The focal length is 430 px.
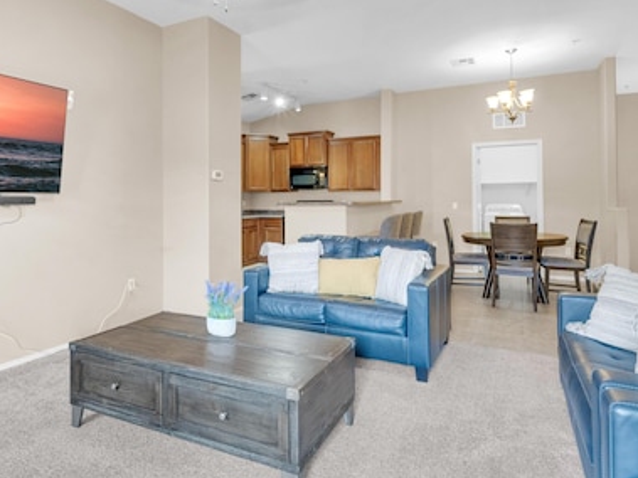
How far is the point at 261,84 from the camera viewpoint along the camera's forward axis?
629 cm

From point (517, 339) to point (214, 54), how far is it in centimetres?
374

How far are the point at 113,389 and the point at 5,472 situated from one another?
52 cm

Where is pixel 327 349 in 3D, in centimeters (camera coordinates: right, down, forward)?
(3, 54, 227)

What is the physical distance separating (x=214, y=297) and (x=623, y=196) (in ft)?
23.3

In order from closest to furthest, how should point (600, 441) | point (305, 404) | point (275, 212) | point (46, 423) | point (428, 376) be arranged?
point (600, 441) → point (305, 404) → point (46, 423) → point (428, 376) → point (275, 212)

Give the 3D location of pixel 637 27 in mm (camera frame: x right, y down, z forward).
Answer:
(3196, -2154, 4365)

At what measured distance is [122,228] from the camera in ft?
12.5

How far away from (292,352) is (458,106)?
5.57 m

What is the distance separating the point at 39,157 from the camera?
10.0ft

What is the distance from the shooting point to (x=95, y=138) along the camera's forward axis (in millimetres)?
3485

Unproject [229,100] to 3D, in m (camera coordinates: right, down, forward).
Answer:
(-0.92, -1.42, 4.21)

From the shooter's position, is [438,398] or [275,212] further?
[275,212]

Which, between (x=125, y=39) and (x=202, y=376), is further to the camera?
(x=125, y=39)

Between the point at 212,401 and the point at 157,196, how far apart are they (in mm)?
2705

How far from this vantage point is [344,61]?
529 cm

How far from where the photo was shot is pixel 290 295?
136 inches

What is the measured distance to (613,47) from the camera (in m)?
4.97

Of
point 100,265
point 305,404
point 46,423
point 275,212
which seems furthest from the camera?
point 275,212

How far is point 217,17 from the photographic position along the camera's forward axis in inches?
154

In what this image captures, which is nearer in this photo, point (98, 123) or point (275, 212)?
point (98, 123)

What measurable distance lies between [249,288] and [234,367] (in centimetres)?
154

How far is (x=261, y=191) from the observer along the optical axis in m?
8.02
